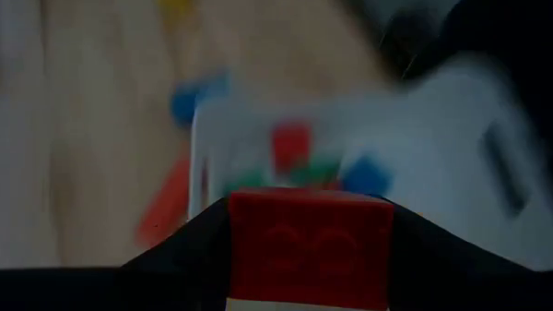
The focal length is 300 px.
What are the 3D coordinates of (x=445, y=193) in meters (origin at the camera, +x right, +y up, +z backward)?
(0.131, -0.029, -0.228)

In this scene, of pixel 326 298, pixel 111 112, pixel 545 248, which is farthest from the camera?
pixel 111 112

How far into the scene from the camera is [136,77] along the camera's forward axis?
0.30 metres

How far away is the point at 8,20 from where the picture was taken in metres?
0.35

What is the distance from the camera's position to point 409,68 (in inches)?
10.56

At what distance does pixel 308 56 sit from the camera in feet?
0.98

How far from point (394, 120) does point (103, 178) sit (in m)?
0.26

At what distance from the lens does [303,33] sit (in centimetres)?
30.9

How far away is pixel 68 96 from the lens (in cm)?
30.0

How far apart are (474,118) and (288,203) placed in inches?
9.01

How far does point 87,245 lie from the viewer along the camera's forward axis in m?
0.24

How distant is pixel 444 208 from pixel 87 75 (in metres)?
0.36

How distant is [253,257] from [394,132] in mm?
206

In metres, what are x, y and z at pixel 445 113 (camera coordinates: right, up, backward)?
(0.140, 0.034, -0.246)

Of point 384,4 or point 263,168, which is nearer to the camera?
point 263,168

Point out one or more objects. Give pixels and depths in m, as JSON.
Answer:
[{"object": "red block", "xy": [310, 245], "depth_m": 0.084}]

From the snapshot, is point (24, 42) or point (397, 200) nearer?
point (397, 200)

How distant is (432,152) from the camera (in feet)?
0.80
